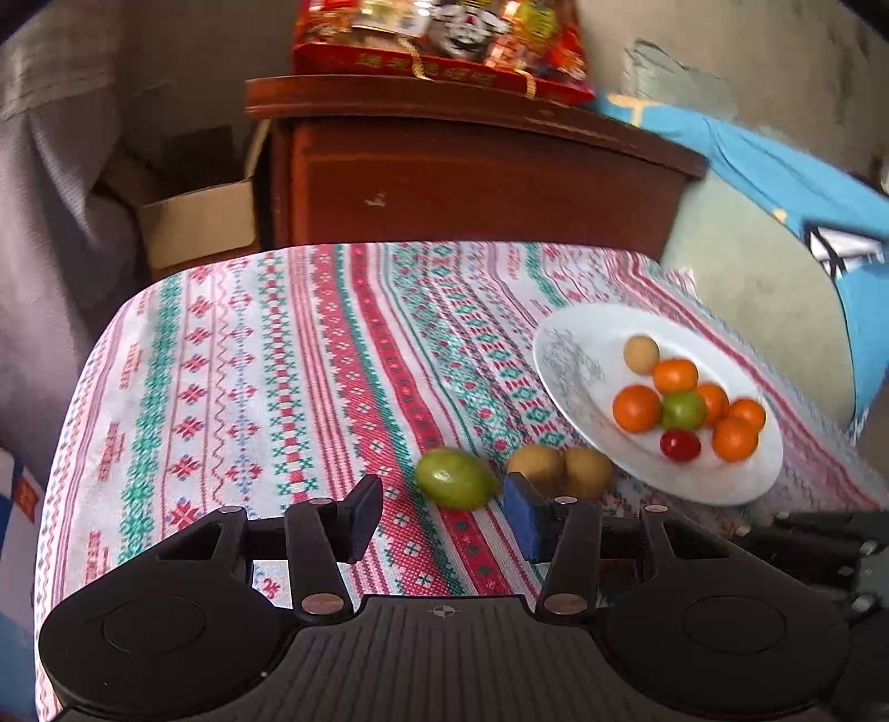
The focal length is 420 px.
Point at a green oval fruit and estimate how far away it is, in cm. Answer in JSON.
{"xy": [452, 477], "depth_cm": 17.4}
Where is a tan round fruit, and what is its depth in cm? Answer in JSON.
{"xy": [542, 465], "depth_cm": 18.2}
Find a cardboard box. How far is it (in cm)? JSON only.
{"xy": [201, 226], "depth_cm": 34.5}
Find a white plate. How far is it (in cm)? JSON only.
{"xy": [578, 344], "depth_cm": 29.1}
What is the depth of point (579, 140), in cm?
30.4
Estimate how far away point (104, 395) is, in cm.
19.3
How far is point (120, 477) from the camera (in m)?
0.158
